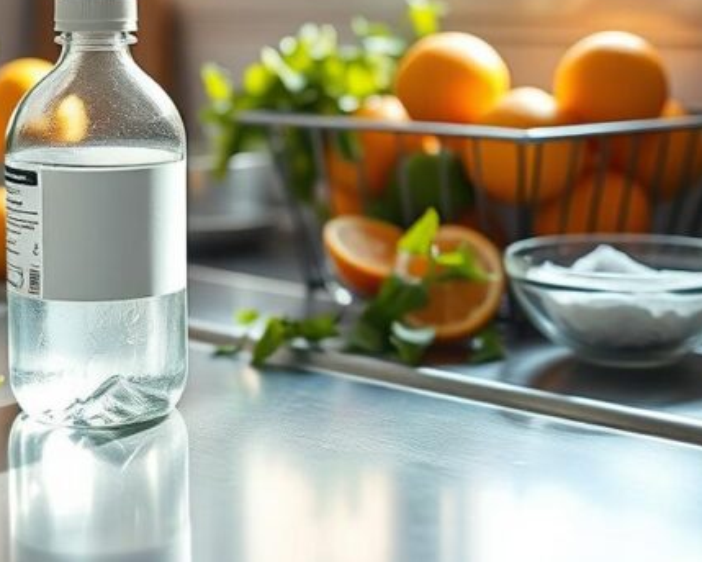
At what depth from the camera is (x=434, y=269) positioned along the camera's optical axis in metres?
1.02

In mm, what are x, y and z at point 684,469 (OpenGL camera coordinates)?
(160, -90, -797)

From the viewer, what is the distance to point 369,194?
3.93ft

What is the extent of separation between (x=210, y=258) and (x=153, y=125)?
0.58 m

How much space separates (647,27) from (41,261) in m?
0.66

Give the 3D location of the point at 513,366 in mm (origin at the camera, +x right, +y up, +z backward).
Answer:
(98, -51, -997)

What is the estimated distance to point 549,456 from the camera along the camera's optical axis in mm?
819

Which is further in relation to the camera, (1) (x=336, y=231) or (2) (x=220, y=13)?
(2) (x=220, y=13)

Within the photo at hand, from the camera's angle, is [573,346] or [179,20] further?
[179,20]

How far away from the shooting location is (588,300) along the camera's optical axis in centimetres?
95

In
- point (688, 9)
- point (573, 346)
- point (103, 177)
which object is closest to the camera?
point (103, 177)

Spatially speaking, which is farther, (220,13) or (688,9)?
(220,13)

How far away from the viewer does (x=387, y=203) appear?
119cm

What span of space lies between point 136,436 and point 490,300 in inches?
11.3

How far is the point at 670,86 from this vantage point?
130 centimetres

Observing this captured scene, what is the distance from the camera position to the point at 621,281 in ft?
3.12

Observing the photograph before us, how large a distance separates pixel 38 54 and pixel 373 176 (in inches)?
31.3

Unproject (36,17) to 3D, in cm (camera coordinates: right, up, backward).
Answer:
(-36, 30, -186)

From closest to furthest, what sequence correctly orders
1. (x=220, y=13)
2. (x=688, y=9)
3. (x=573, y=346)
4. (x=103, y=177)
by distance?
1. (x=103, y=177)
2. (x=573, y=346)
3. (x=688, y=9)
4. (x=220, y=13)

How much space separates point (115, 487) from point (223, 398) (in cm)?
18

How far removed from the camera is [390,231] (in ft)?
3.79

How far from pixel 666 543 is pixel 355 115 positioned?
1.94ft

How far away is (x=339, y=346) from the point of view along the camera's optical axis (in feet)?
3.39
